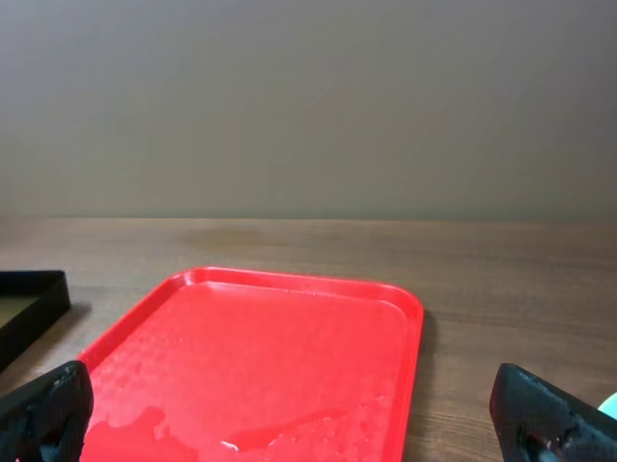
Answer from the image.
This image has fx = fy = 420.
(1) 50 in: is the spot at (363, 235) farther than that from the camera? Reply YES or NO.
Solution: NO
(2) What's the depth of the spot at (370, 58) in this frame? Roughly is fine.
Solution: about 22 in
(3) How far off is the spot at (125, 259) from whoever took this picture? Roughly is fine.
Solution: about 24 in
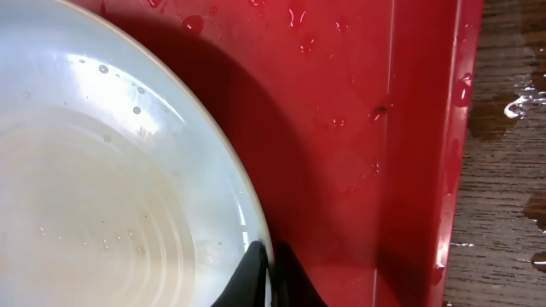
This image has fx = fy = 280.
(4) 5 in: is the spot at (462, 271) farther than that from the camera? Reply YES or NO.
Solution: NO
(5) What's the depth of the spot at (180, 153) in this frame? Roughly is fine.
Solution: about 4 in
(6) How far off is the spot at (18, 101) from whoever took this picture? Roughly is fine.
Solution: about 4 in
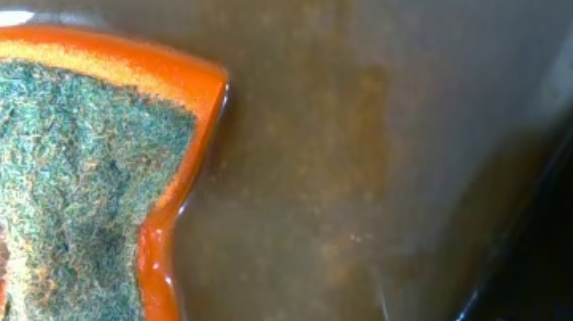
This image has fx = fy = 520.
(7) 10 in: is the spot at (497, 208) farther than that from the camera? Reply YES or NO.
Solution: NO
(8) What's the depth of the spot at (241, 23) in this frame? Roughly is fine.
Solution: about 5 in
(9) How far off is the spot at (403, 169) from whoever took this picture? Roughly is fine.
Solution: about 5 in
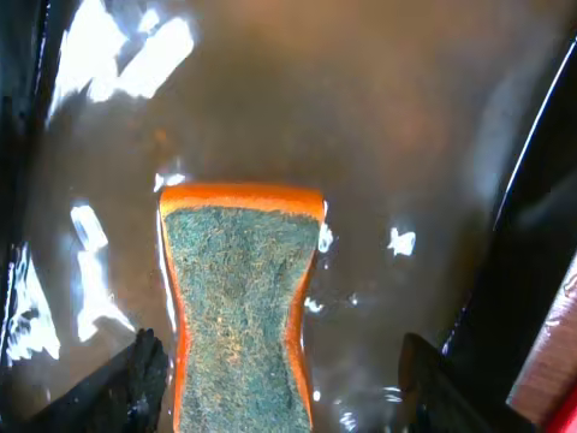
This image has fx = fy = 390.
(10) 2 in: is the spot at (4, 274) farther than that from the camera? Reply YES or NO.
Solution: YES
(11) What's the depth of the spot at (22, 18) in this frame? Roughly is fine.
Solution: about 5 in
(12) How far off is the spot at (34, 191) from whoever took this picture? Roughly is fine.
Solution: about 5 in
